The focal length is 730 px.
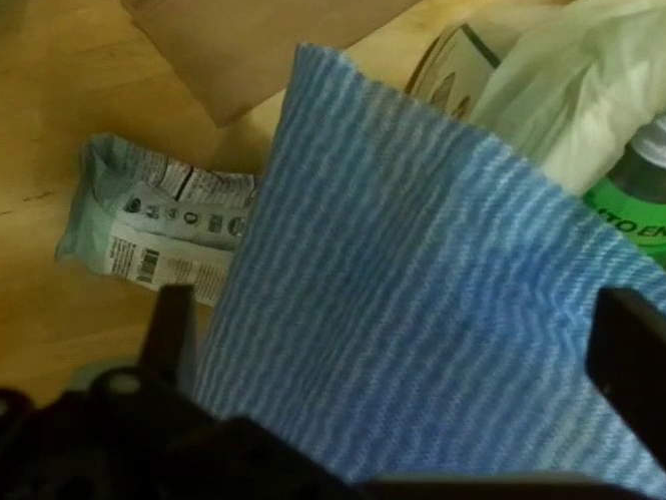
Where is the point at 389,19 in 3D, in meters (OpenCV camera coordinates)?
(0.030, -0.126, 0.403)

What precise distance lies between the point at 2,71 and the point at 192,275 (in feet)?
0.51

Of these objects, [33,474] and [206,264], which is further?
[206,264]

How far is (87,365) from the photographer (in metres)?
0.50

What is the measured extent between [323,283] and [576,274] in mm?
72

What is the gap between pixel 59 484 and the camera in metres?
0.11

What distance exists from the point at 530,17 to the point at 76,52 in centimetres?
23.8

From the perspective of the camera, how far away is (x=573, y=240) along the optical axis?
0.22 meters

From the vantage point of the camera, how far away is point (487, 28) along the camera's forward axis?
387 mm

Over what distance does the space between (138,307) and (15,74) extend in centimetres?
17.0

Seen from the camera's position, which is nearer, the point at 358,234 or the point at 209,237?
the point at 358,234

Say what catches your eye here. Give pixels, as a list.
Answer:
- cloth [406, 267]

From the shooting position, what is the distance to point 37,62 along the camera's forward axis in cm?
38.6

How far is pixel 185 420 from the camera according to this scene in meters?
0.10

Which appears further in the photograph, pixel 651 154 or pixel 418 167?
pixel 651 154

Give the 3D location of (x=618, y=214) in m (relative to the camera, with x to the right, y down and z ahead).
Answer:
(0.103, -0.013, 0.281)

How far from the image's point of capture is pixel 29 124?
40.4 centimetres

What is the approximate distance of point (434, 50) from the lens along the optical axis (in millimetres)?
413
